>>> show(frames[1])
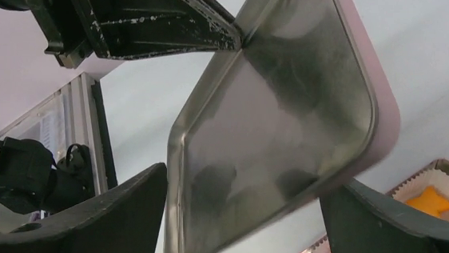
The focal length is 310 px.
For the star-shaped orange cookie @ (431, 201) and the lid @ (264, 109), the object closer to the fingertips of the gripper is the lid.
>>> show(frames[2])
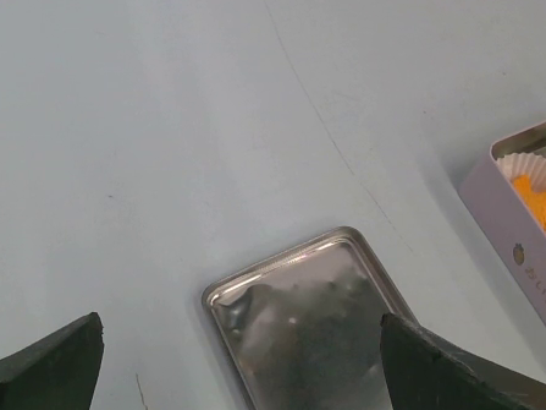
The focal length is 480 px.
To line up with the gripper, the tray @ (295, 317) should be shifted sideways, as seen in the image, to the left.
